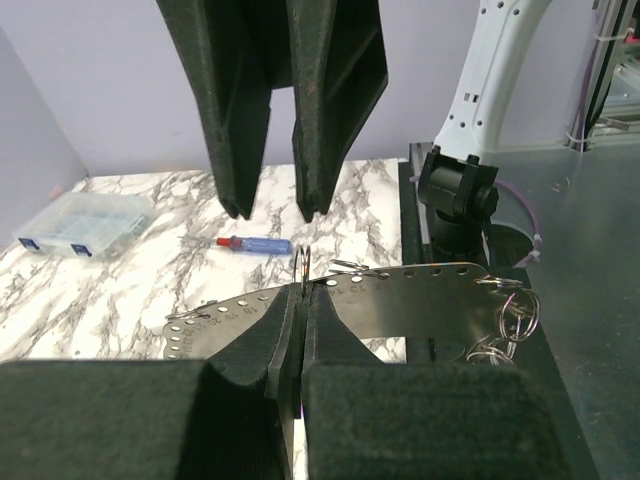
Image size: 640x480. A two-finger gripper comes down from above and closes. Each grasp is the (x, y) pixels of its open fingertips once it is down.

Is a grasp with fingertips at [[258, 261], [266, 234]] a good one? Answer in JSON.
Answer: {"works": true}

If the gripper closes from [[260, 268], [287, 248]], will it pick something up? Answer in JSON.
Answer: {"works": false, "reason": "finger_hits_object"}

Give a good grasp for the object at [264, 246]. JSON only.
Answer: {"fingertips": [[252, 260], [264, 235]]}

